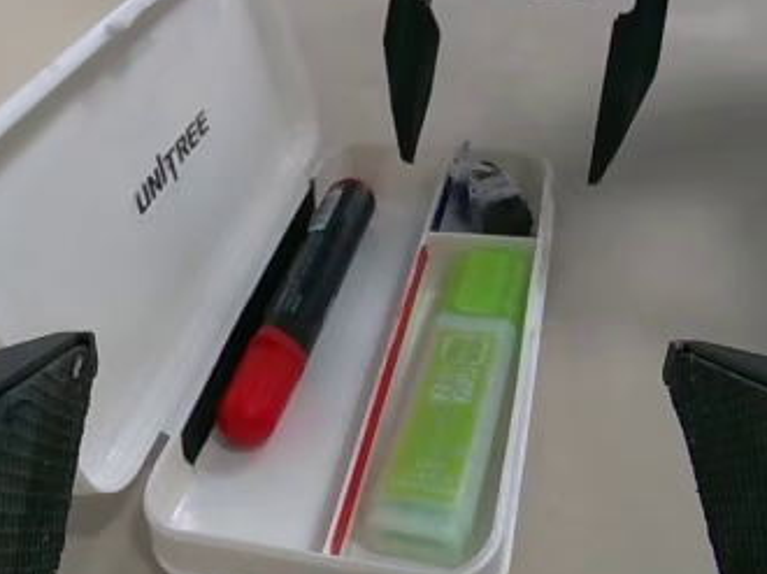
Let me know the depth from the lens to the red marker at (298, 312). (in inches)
11.0in
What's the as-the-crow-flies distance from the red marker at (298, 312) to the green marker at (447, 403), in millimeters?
55mm
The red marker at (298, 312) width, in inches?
0.7in
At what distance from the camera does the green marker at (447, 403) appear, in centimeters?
25.3cm
